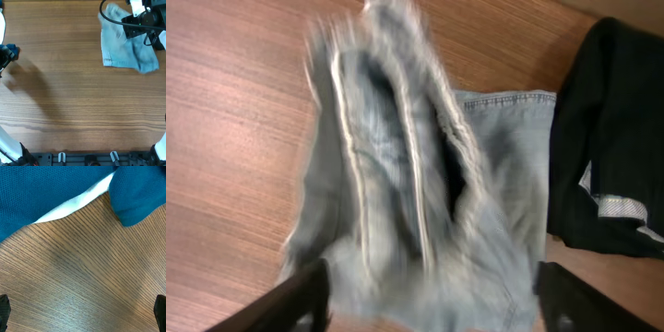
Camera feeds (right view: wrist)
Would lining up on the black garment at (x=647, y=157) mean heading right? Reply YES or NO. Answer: YES.
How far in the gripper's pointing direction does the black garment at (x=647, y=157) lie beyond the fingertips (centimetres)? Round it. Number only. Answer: 22
